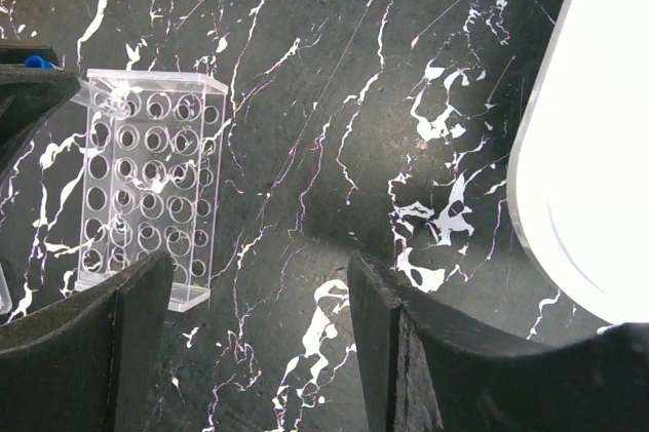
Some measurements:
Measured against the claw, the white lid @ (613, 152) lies right.
